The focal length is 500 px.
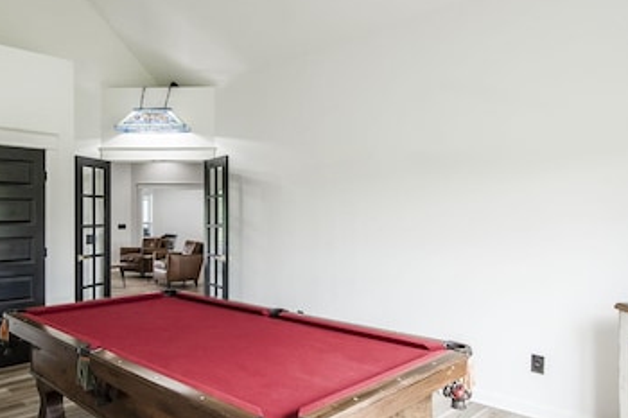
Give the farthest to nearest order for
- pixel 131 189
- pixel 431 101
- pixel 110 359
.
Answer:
pixel 131 189, pixel 431 101, pixel 110 359

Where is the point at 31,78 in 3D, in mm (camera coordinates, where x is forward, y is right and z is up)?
(4246, -2600, 1202)

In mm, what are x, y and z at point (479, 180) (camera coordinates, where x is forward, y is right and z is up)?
(3685, 1142, 203)

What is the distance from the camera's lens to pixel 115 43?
5.61 m

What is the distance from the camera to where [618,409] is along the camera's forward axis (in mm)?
3201

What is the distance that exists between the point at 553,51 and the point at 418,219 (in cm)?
143

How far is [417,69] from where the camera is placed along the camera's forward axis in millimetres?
3994

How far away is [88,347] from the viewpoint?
2030mm

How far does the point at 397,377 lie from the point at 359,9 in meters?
3.19

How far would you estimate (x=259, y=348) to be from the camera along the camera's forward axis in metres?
2.16

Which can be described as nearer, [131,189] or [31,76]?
[31,76]

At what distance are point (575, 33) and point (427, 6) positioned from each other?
41.4 inches

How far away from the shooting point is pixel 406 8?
3.95m

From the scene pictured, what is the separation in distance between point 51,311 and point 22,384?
4.75ft

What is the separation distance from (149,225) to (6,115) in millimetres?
8556

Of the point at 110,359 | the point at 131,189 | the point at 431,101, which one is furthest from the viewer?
the point at 131,189

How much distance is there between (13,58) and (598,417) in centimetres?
517

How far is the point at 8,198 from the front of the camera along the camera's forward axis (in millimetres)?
4049

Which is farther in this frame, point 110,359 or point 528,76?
point 528,76

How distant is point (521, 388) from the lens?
11.6 ft

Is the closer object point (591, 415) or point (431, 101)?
point (591, 415)

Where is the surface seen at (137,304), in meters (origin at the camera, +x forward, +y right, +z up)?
(3.07, -1.15, -0.61)

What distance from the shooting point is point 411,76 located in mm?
4027
